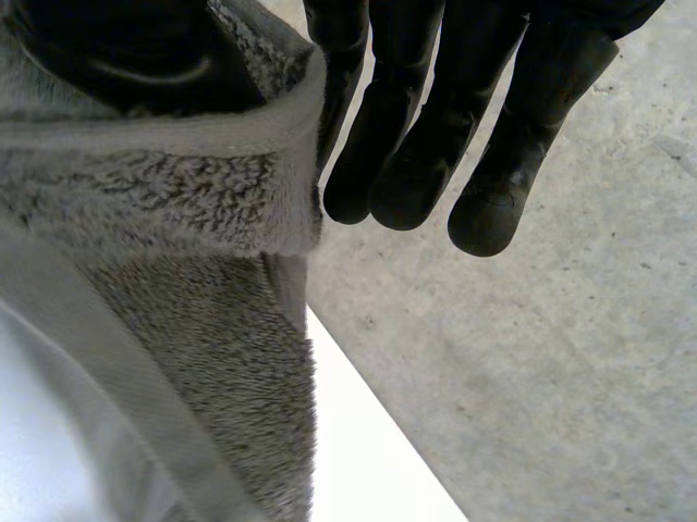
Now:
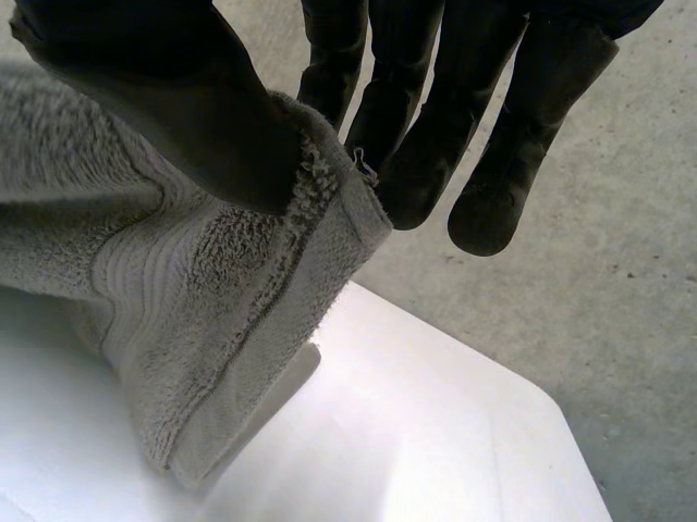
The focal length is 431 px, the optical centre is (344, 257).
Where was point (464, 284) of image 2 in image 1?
[466, 438]
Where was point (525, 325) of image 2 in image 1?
[508, 502]
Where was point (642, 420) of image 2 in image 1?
out of view
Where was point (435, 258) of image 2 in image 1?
[448, 402]
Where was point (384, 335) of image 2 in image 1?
[370, 463]
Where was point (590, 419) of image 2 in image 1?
out of view
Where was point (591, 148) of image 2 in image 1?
[634, 375]
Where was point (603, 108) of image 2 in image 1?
[660, 345]
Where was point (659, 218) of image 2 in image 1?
[679, 472]
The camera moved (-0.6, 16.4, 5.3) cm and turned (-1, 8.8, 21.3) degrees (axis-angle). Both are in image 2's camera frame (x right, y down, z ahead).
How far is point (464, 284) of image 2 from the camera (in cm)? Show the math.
Match in image 1: (466, 438)
Lens distortion: small
Without the rotation = (466, 438) rotated by (1, -8.8, -21.3) degrees = (451, 380)
Shift in y = 380 − 284 = 96 px
Pixels from centre = 380 − 257 = 123 px
Depth = (focal length × move down − pixels from centre × move ahead) / shift = (431 × 16.4 − 123 × 5.3) / 96 = (7068.4 − 651.9) / 96 = 6416.5 / 96 = 66.8 cm
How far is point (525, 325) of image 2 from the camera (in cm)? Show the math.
Match in image 1: (508, 502)
Lens distortion: small
Without the rotation = (508, 502) rotated by (1, -8.8, -21.3) degrees = (506, 419)
Shift in y = 419 − 325 = 94 px
Pixels from centre = 419 − 257 = 162 px
Depth = (focal length × move down − pixels from centre × move ahead) / shift = (431 × 16.4 − 162 × 5.3) / 94 = (7068.4 − 858.6) / 94 = 6209.8 / 94 = 66.1 cm
